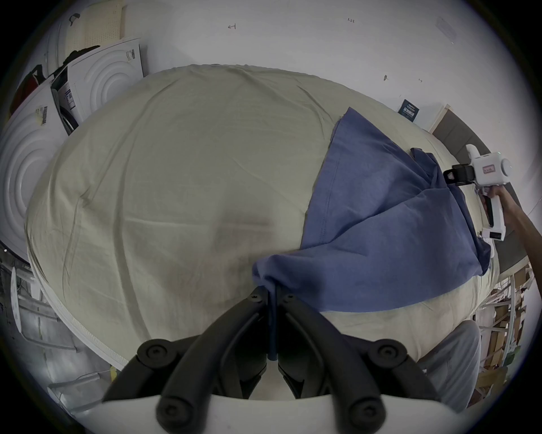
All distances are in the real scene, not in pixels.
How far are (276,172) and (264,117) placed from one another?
0.442 feet

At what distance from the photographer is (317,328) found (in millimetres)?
60

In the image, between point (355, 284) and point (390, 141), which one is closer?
point (355, 284)

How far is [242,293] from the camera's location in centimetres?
11.4

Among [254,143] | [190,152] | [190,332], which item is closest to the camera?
[190,332]

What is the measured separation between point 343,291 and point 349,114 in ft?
1.14

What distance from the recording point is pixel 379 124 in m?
0.36

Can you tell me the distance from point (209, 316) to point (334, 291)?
0.374 feet

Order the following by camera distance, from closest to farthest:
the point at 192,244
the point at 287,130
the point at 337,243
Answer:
the point at 192,244 < the point at 337,243 < the point at 287,130

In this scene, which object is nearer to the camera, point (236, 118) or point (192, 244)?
point (192, 244)

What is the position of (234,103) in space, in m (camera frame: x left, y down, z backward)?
(0.073, -0.228, -0.263)

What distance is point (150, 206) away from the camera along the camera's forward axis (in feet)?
0.45

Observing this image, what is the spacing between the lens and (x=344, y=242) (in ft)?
0.53

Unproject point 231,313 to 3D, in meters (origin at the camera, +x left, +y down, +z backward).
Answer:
(0.021, 0.051, -0.075)

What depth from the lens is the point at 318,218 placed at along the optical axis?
0.16m

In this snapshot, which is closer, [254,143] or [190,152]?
[190,152]

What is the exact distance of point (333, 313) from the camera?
13.4 centimetres

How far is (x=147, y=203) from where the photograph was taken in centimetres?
13.8

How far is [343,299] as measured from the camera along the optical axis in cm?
13.8

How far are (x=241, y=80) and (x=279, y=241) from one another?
0.50 m

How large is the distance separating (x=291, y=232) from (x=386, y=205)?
0.557 feet

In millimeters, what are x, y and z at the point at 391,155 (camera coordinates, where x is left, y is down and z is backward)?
(-242, -124, -248)

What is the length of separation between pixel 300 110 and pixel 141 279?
368 mm
